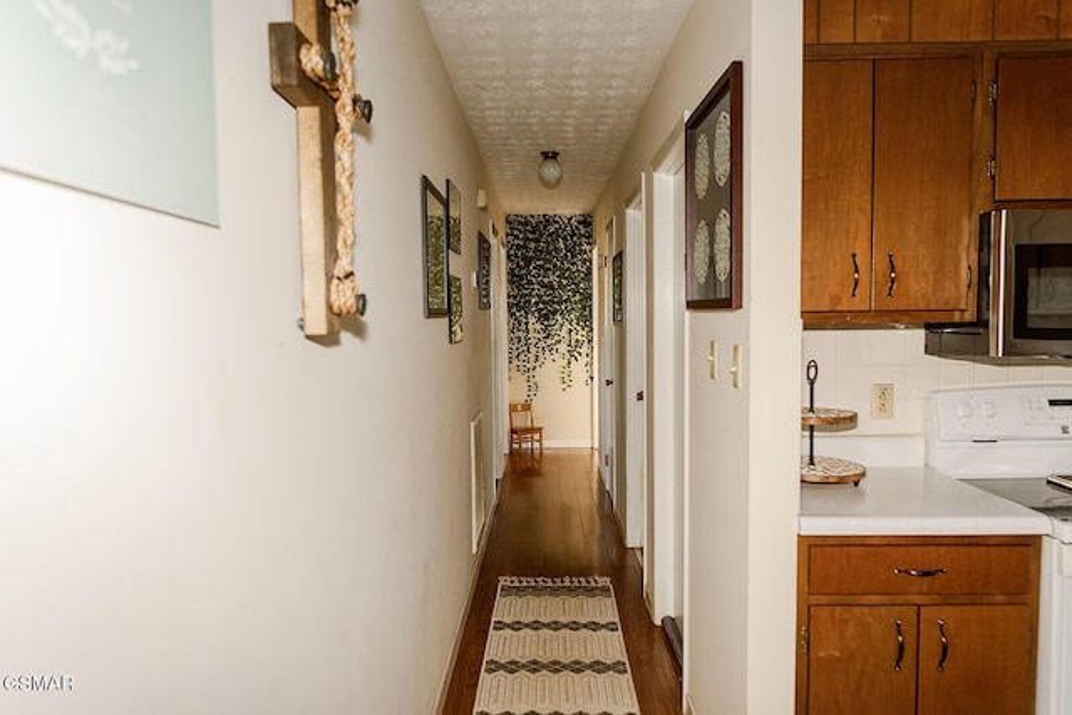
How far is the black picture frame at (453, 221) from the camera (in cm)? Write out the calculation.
Opposite edges: (453, 182), (455, 253)
Real size: about 32.0 cm
Size in the image = sqrt((455 - 453)^2 + (253 - 182)^2) = 71 px
Focal length: about 680 px
Distance from the camera = focal length * real size / size in the image = 680 * 32.0 / 71 = 306.5 cm
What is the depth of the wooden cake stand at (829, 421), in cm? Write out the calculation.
Opposite edges: (815, 360), (812, 484)
Real size: about 38.4 cm
Size in the image = sqrt((815 - 812)^2 + (484 - 360)^2) = 124 px
Distance from the camera = focal length * real size / size in the image = 680 * 38.4 / 124 = 210.6 cm
